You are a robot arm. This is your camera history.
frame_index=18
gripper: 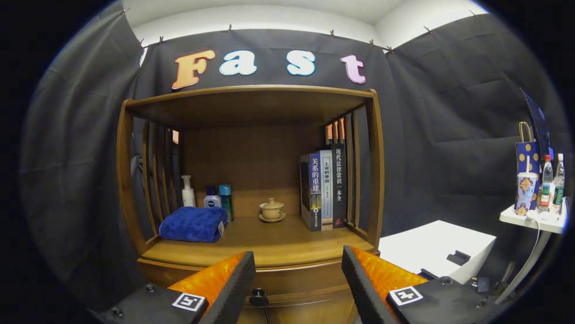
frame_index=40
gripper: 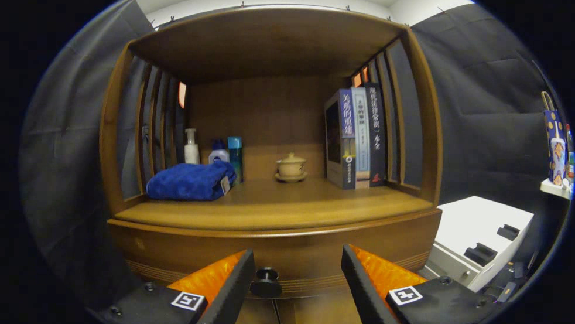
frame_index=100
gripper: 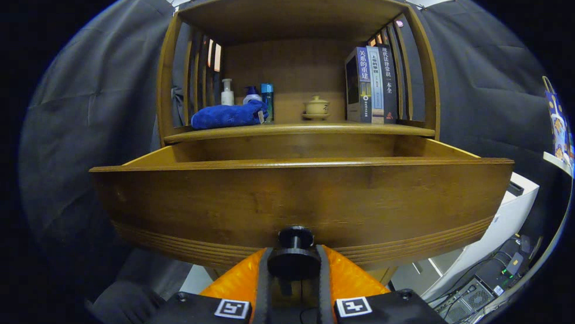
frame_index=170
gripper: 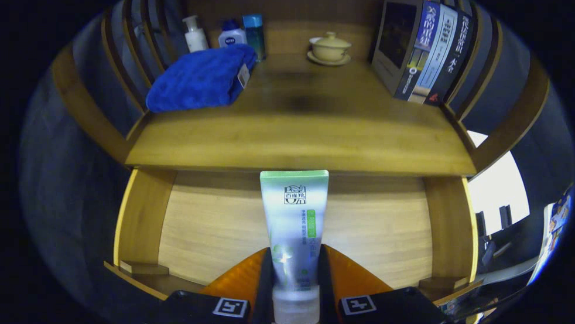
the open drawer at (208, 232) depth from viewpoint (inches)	10.5
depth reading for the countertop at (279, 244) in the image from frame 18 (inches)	17.0
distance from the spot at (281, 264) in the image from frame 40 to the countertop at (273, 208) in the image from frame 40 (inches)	4.2
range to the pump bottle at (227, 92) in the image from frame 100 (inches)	23.6
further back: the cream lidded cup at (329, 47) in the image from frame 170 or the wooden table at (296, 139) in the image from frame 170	cream lidded cup
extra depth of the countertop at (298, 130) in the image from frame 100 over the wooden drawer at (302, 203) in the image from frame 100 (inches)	6.5
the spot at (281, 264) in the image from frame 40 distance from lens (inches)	8.6
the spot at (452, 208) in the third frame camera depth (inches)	5.7
